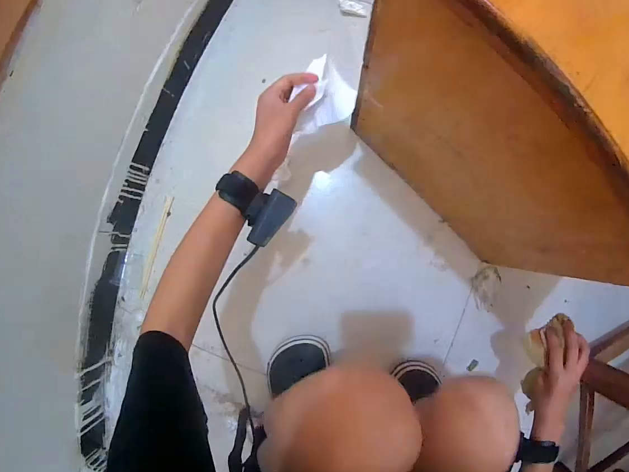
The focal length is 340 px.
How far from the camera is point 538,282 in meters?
0.597

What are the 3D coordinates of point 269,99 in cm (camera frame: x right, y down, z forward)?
(-6.0, -17.0, 40.6)

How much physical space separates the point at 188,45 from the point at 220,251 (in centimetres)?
46.7

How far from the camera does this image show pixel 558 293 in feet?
1.975

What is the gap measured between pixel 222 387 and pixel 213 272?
0.395 metres

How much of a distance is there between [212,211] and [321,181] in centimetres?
29.9

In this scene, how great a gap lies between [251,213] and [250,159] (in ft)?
0.207

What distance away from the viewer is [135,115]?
0.529 meters

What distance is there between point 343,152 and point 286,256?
8.68 inches

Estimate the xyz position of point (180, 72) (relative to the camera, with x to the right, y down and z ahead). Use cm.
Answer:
(-28.2, -32.2, 60.4)

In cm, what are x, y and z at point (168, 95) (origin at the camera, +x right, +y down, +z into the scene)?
(-30.0, -27.1, 60.0)

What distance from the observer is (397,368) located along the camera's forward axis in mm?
604

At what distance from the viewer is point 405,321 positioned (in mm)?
629

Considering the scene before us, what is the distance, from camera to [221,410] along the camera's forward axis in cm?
65.0

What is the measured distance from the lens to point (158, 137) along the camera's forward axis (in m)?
0.640

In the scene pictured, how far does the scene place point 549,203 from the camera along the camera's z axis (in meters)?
0.267

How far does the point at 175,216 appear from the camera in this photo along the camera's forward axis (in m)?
0.646
